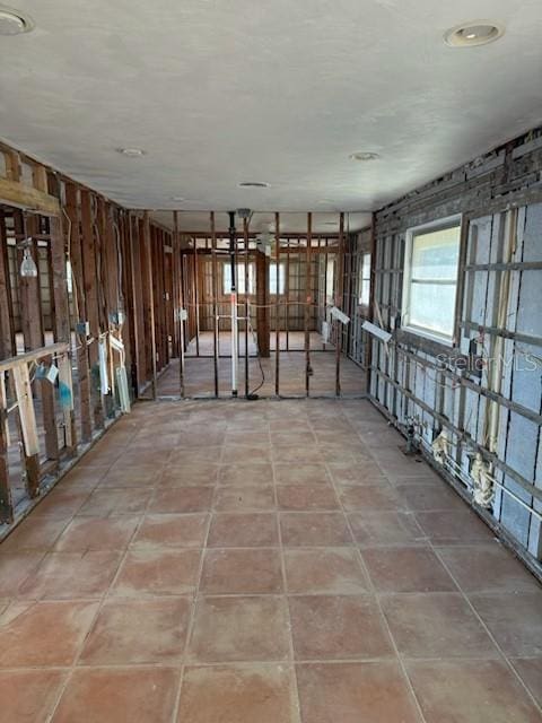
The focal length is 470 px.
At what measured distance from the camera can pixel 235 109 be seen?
2398mm

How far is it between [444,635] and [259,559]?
107 centimetres

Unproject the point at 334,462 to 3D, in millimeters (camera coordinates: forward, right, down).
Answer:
(4266, 576, 912)

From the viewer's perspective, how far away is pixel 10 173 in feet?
10.2

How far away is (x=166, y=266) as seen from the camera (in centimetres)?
860

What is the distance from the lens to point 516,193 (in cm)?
292

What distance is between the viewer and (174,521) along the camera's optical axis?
325cm

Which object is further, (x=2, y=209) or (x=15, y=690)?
(x=2, y=209)

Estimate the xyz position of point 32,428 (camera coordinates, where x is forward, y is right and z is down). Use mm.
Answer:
(3307, -1670, 470)

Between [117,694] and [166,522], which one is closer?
[117,694]

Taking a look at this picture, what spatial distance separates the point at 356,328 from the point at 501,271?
623 centimetres

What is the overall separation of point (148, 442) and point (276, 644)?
2.96m

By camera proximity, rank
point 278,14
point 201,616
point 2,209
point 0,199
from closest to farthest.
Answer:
point 278,14 < point 201,616 < point 0,199 < point 2,209

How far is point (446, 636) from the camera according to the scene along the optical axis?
222 centimetres

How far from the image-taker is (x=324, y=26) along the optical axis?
163cm

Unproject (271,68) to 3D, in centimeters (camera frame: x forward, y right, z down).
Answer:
(195, 0, -121)

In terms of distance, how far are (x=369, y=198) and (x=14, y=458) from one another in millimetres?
4368

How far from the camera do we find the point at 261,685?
6.40 feet

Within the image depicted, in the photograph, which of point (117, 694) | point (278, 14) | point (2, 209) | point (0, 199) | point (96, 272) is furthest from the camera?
point (2, 209)

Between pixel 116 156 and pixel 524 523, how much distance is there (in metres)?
3.60

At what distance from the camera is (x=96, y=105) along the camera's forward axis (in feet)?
7.76

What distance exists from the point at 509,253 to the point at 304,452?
247 cm

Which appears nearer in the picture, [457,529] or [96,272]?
[457,529]
